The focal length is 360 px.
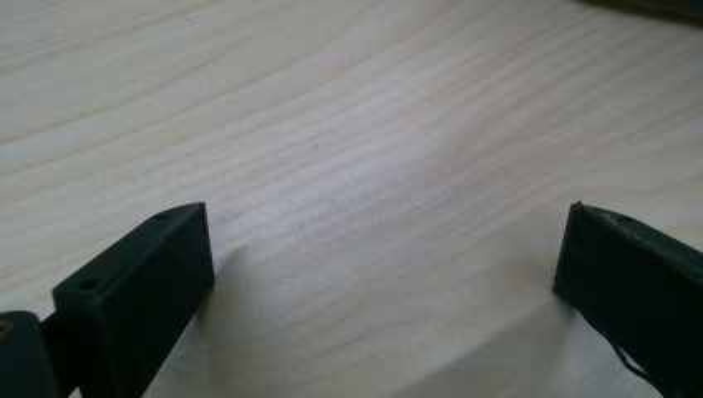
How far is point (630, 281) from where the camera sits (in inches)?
2.52

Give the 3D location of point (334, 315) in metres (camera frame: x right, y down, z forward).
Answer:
(-0.004, 0.031, 0.096)

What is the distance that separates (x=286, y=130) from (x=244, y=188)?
2.5cm

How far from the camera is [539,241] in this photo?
4.02 inches

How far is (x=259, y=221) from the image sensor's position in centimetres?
10.8

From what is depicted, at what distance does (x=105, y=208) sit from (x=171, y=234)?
0.057 m

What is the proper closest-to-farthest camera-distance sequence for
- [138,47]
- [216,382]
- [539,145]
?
1. [216,382]
2. [539,145]
3. [138,47]

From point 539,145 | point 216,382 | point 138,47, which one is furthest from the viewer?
point 138,47

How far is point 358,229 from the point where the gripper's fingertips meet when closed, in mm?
10

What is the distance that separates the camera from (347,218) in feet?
0.355

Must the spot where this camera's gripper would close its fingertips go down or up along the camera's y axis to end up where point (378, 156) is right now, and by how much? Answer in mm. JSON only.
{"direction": "up", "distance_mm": 20}

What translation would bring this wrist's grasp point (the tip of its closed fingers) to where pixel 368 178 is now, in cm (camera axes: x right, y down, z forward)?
(-0.5, -1.3, 0.1)

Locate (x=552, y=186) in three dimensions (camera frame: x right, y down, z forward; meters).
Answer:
(0.062, -0.004, 0.110)

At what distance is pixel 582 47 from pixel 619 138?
42 mm

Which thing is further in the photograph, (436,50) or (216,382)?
(436,50)

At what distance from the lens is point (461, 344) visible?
0.301ft

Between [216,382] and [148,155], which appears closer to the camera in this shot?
[216,382]

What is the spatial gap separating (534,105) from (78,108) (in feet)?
0.530

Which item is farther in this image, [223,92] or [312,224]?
[223,92]

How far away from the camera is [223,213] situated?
0.110 m

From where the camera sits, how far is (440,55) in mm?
134

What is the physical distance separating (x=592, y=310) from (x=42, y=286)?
14.0cm

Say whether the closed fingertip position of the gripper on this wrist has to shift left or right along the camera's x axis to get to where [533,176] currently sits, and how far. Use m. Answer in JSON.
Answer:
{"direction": "right", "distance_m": 0.046}

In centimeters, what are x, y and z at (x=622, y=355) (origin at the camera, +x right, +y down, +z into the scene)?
(6.8, 3.9, 8.8)

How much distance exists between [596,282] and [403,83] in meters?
0.087

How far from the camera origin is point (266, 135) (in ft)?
0.399

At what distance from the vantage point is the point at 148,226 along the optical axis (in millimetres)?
73
